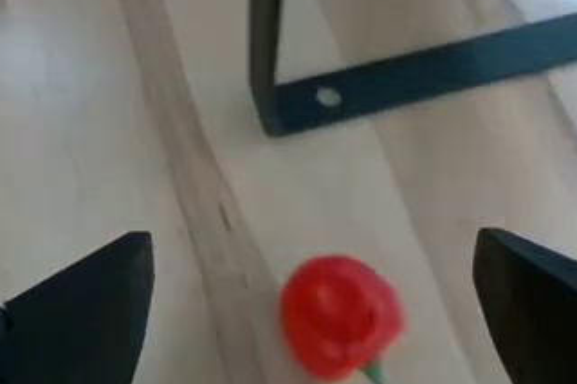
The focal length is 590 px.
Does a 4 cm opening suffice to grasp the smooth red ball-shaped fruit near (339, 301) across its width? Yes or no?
Yes
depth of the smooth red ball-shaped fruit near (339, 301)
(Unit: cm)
12.0 cm
